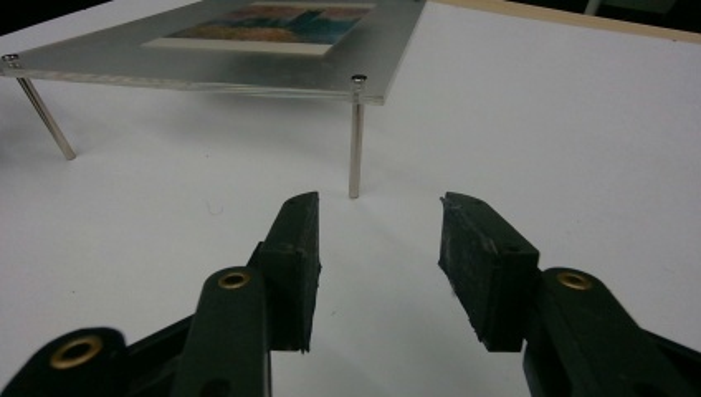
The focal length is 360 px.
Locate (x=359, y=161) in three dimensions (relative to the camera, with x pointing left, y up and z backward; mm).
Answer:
(-5, 20, -196)

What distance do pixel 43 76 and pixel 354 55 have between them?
0.590ft

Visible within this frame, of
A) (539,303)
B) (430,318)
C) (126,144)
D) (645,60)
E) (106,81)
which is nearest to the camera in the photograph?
(539,303)

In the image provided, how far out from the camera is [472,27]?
1.185 feet

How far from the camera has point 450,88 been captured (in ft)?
0.944

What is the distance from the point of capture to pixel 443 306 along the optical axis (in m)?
0.163

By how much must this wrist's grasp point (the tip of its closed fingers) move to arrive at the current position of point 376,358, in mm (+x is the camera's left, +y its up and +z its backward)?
(-2, -60, -37)

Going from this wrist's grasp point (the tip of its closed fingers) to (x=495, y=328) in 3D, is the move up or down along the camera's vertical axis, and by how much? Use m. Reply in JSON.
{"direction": "down", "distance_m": 0.021}

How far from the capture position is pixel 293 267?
0.241 feet

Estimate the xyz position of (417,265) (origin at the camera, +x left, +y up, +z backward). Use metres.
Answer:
(-0.034, -0.034, -0.178)

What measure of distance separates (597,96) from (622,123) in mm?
34

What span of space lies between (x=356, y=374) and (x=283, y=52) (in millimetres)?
182

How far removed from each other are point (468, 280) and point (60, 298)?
19.7 cm

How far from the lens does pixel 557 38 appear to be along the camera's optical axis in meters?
0.331

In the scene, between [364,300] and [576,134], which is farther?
[576,134]

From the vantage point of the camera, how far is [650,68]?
0.285 meters

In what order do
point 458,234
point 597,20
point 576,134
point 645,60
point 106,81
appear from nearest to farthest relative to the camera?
point 458,234 < point 106,81 < point 576,134 < point 645,60 < point 597,20

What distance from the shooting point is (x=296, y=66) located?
19.6 cm

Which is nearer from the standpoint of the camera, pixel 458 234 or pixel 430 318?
pixel 458 234

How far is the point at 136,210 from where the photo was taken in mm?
215

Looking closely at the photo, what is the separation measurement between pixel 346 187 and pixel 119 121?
0.200 meters

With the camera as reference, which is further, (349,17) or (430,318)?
(349,17)

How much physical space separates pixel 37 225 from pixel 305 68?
0.184 metres

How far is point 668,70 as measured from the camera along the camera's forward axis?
0.282 metres

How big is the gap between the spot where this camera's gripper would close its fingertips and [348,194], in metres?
0.103

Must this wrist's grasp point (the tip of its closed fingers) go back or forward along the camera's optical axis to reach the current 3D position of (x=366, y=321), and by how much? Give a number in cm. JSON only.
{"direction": "forward", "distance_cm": 4.8}

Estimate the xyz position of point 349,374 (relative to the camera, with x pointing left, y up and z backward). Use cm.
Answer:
(0.0, -7.2, -14.5)
